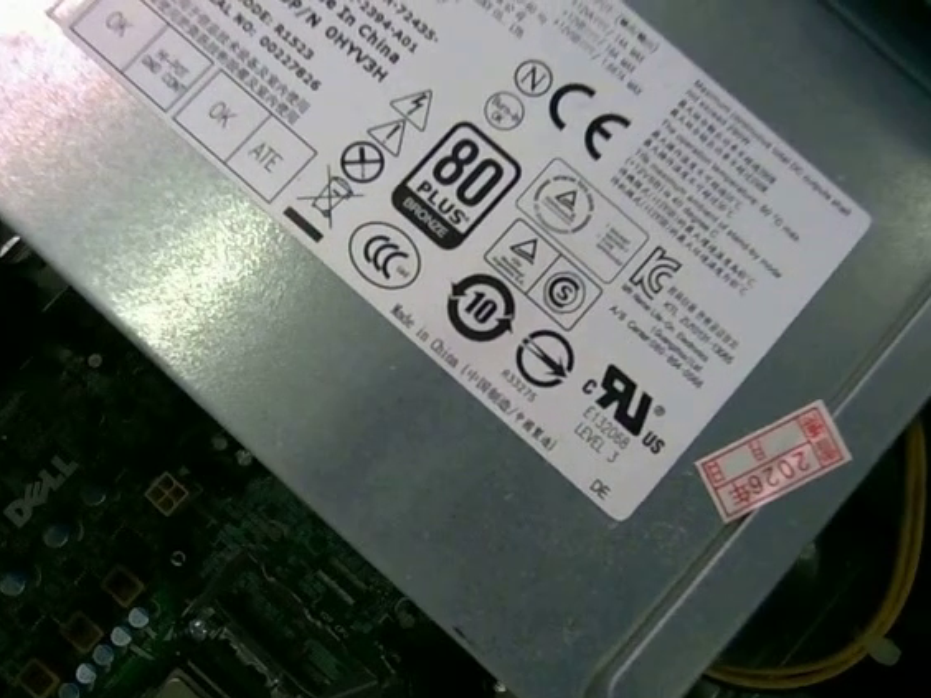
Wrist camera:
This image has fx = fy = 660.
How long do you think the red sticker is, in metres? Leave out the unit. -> 0.015
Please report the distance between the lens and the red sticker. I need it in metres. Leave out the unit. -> 0.067
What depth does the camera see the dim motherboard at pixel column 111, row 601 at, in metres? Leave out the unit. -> 0.198
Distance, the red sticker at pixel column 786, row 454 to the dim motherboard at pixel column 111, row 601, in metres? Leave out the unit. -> 0.192
